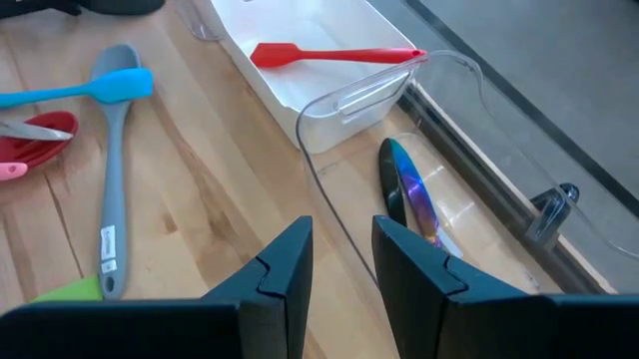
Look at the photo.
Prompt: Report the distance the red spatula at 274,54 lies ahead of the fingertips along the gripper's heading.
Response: 29.8 centimetres

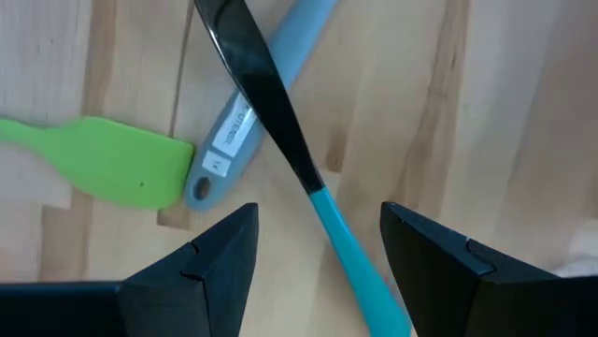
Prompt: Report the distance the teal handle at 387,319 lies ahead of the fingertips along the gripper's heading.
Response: 2.5 centimetres

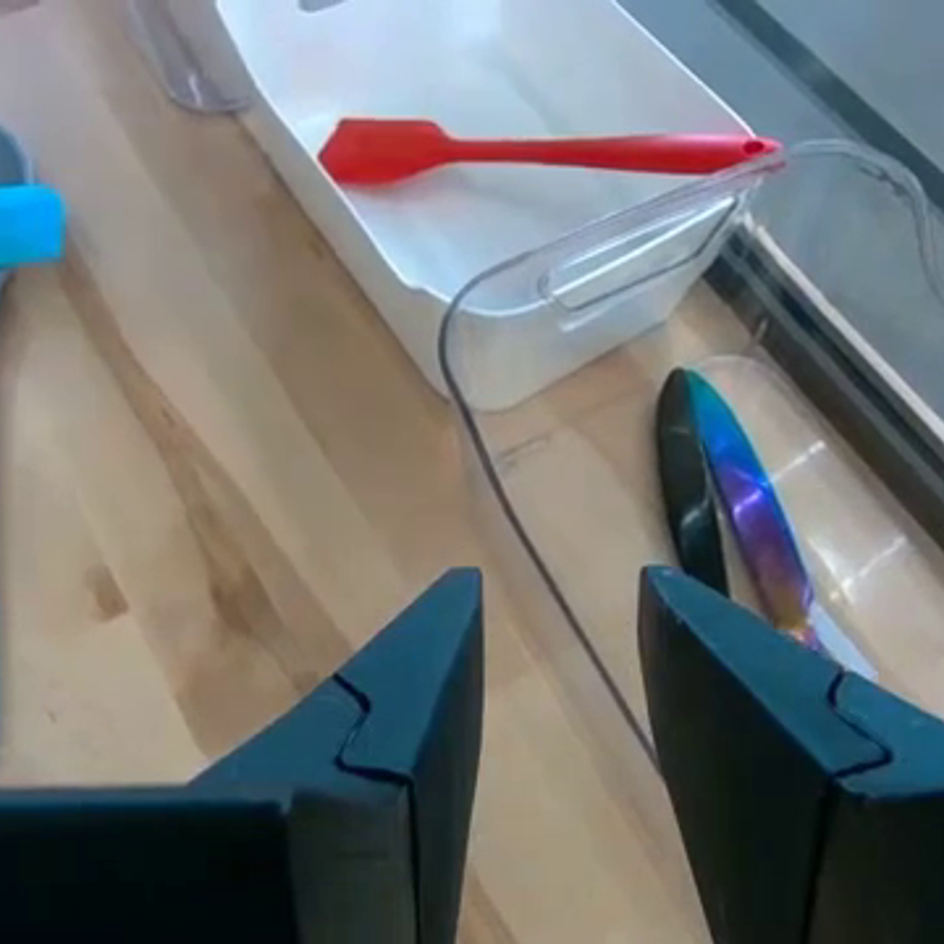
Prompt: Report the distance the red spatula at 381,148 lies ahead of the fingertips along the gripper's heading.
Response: 29.8 centimetres

